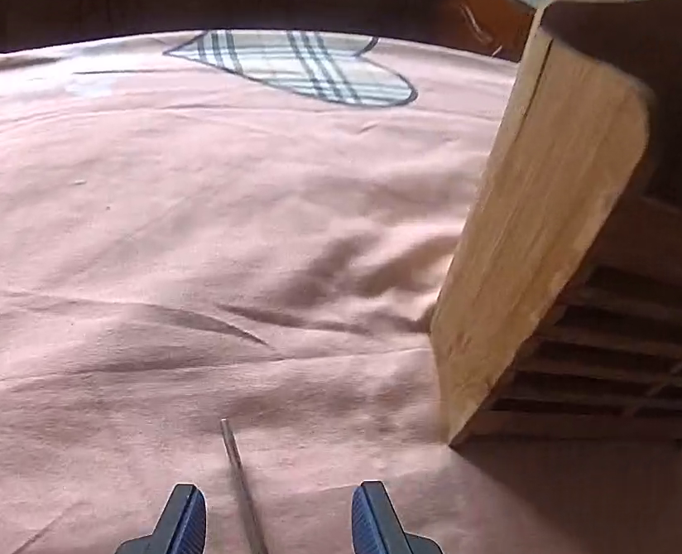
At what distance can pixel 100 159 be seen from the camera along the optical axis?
257 millimetres

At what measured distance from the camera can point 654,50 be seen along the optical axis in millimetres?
131

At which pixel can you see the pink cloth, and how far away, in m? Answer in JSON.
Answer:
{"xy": [100, 288], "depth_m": 0.194}

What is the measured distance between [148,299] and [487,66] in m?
0.432

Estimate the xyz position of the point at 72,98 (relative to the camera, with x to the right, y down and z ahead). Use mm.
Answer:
(-178, -132, 305)

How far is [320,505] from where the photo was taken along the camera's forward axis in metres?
0.151

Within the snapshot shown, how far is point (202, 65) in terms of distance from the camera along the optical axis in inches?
14.17

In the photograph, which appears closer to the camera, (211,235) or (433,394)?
(433,394)

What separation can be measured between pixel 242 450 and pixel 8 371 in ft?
0.307

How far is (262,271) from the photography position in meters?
0.217

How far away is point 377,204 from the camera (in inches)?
10.48

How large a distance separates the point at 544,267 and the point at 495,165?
0.050 metres

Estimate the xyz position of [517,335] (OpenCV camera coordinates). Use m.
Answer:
(0.052, 0.015, 0.142)

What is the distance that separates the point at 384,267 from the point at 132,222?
0.119 metres

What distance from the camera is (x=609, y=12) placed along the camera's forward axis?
0.126 m

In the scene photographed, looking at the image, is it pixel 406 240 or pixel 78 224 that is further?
pixel 406 240

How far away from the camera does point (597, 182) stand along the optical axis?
0.108 m

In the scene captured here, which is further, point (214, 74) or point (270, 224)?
point (214, 74)
